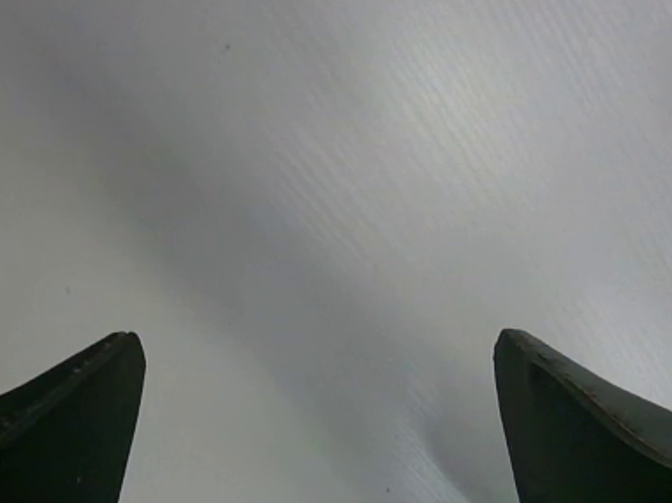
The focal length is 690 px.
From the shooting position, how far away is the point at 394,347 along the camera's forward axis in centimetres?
34.1

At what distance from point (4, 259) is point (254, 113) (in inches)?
5.35

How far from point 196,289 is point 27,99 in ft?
0.362

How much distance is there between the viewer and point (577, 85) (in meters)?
0.288

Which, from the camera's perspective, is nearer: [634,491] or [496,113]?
[634,491]

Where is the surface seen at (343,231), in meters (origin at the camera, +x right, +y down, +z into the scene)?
(0.003, -0.009, 0.312)

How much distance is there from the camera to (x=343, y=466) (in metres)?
0.374

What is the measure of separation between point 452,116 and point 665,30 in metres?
0.090

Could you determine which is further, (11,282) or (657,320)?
(657,320)

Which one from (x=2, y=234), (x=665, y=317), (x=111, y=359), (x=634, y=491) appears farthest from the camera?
(x=665, y=317)

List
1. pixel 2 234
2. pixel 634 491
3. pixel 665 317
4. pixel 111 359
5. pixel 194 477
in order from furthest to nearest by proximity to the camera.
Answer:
pixel 194 477, pixel 665 317, pixel 2 234, pixel 111 359, pixel 634 491

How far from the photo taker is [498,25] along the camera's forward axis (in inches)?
10.87

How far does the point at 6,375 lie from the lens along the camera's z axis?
0.339 m

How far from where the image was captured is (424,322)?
1.100ft

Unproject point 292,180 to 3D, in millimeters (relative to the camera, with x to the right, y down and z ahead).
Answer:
(-19, -31, 300)

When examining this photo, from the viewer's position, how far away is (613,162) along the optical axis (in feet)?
0.996

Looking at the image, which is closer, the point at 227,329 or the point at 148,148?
the point at 148,148

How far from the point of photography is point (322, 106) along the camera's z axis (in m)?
0.287

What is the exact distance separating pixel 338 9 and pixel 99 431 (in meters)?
0.202

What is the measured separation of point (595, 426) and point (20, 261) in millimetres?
284

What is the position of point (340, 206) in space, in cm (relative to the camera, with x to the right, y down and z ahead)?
(0.2, -2.0, 30.7)

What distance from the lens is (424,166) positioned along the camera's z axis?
300 millimetres

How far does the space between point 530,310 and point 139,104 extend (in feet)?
0.667
